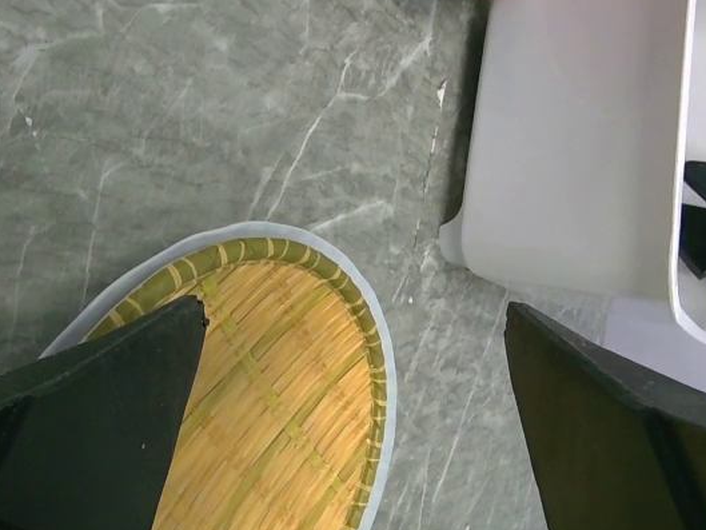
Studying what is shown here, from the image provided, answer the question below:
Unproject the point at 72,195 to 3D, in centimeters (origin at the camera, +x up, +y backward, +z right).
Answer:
(2.6, -20.1, -10.6)

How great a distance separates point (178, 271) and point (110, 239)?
58 millimetres

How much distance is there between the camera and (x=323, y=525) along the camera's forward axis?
256 millimetres

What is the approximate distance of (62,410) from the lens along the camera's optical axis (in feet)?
0.279

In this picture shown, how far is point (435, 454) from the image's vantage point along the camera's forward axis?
42.7 cm

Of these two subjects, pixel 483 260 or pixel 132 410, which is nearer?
pixel 132 410

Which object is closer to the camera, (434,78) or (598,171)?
(598,171)

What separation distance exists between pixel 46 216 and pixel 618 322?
35.10 inches

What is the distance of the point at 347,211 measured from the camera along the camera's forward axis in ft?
1.061

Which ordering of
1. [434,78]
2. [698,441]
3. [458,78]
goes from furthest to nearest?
1. [458,78]
2. [434,78]
3. [698,441]

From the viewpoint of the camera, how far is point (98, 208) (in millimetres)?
208

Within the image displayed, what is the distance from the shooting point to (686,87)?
297mm

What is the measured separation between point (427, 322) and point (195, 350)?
11.01 inches

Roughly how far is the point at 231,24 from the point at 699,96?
509 mm

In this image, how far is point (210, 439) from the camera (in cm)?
20.8

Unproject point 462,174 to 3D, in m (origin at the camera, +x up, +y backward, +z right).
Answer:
(0.076, -0.432, 0.092)

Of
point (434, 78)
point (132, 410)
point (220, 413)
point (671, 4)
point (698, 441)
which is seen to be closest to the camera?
point (698, 441)

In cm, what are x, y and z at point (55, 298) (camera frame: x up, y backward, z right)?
(-1.2, -19.9, -11.1)

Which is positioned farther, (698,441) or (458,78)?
(458,78)

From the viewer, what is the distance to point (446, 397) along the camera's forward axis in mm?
435

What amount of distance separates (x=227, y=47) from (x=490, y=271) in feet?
0.801

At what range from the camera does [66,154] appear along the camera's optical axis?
0.649ft

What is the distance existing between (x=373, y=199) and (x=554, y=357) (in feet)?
0.807
